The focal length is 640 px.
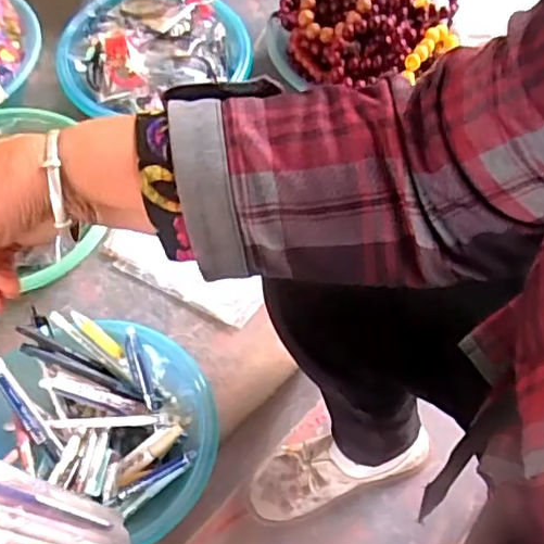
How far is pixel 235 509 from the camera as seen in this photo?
2.539 ft

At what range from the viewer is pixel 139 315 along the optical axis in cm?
71.4

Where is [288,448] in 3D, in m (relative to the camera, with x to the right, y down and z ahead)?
(0.020, 0.224, 0.771)

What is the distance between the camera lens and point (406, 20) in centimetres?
79.0

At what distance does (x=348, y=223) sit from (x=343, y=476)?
0.450m

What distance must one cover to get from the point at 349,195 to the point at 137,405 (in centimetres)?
34.6

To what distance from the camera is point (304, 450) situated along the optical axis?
0.757 m

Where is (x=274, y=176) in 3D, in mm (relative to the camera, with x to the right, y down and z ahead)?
(1, -48, 364)

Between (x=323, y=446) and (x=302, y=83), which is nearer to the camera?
(x=323, y=446)

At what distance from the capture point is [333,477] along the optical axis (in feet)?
2.385

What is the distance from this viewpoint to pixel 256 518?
74.7 cm

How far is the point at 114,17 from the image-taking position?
0.841 m

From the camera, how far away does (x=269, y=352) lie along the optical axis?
0.690 meters

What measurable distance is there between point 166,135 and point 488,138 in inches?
6.56

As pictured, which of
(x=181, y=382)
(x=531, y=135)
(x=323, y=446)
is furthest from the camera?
(x=323, y=446)

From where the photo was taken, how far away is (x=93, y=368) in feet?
2.011

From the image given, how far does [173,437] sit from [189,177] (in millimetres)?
314

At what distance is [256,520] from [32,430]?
0.306 metres

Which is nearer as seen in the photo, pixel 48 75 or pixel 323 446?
pixel 323 446

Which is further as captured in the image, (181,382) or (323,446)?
(323,446)

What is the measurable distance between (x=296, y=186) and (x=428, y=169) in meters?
0.071

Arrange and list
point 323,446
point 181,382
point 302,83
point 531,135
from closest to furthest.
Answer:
point 531,135 < point 181,382 < point 323,446 < point 302,83

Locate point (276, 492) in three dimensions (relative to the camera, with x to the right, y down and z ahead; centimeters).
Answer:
(0.5, 26.8, 73.9)
